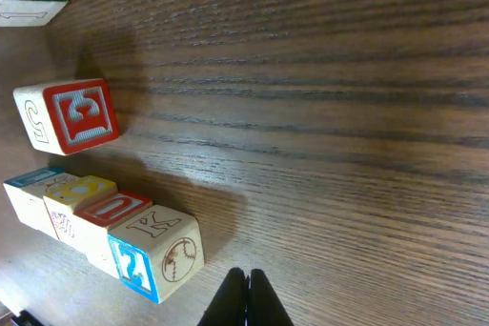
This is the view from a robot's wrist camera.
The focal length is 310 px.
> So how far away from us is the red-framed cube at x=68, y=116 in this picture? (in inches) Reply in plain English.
The red-framed cube at x=68, y=116 has a depth from the camera of 5.3 in.
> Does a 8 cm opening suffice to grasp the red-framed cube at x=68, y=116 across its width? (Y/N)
Y
